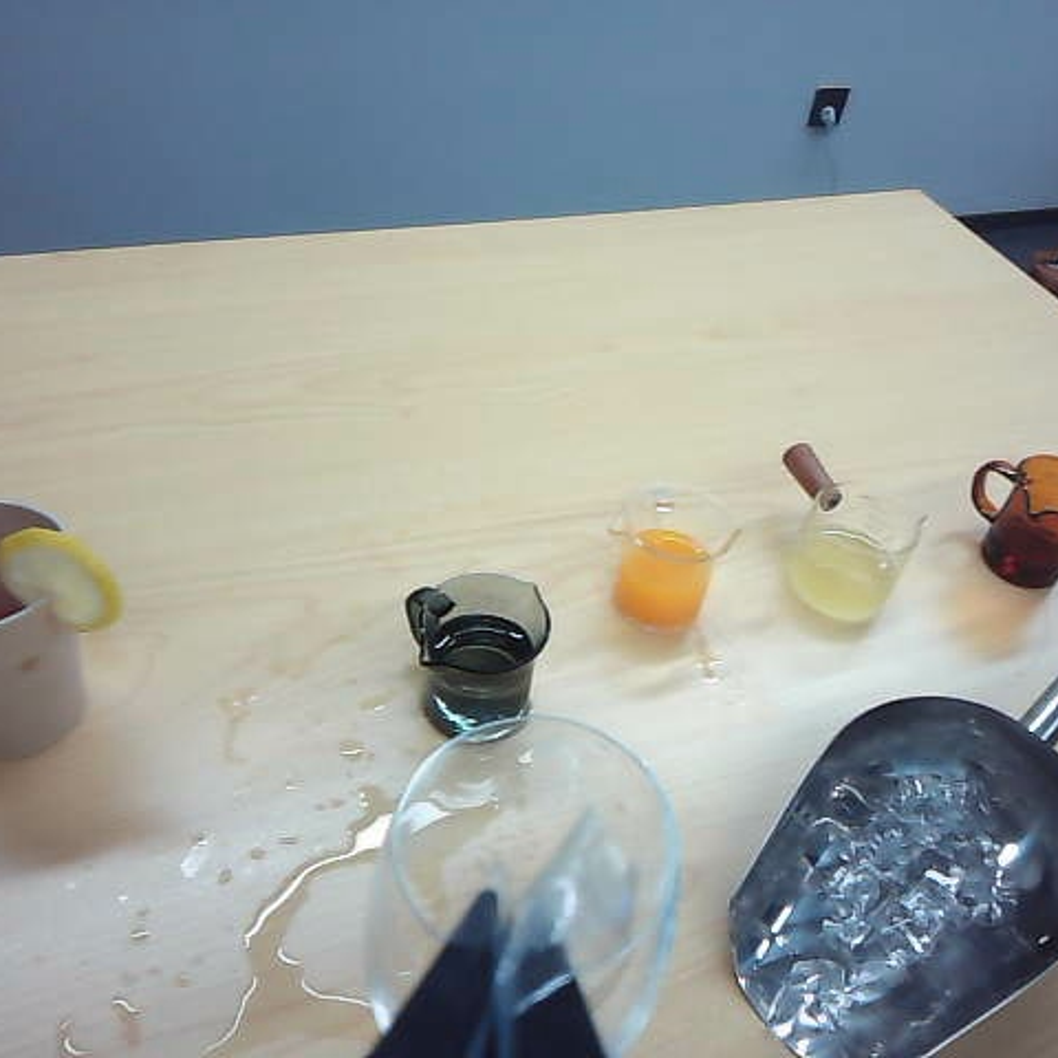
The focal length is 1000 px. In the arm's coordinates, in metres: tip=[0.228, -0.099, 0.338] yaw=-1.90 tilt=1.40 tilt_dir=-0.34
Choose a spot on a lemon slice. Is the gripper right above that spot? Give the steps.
Lemon slice: pixel (69, 578)
Spot straight below the gripper: below the image
Gap right in the image ≈ -0.180 m
Gap up in the image ≈ 0.231 m
Image right, in the arm's axes = (cos(yaw), sin(yaw)) = (cos(-1.90), sin(-1.90)) = (-0.323, -0.946)
Image up, in the arm's axes = (-sin(yaw), cos(yaw)) = (0.946, -0.323)
Move = gap right × image right + gap up × image up = -0.180 × (-0.323, -0.946) + 0.231 × (0.946, -0.323) = (0.277, 0.096) m
New position = tip + move = (0.228, -0.099) + (0.277, 0.096) = (0.505, -0.003) m
Distance to move = √(0.277² + 0.096²) = 0.293 m
Lined up (within 0.02 m)? 0.293 ≥ 0.02, so no
